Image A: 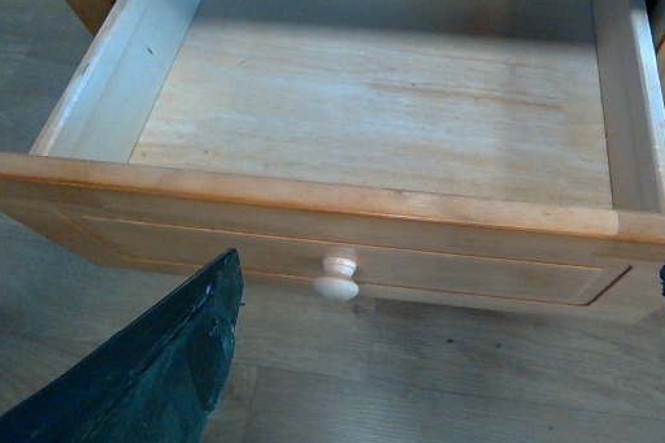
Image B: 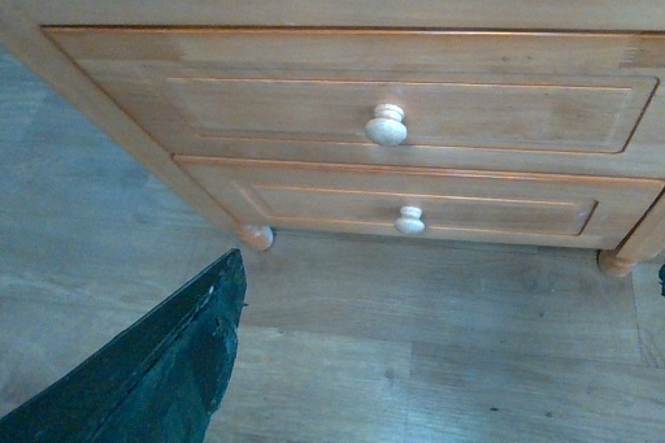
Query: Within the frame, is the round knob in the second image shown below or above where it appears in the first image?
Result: Above
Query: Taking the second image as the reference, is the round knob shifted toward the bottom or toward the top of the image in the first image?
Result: Toward the bottom
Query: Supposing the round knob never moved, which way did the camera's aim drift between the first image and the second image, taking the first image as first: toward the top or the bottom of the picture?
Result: The bottom
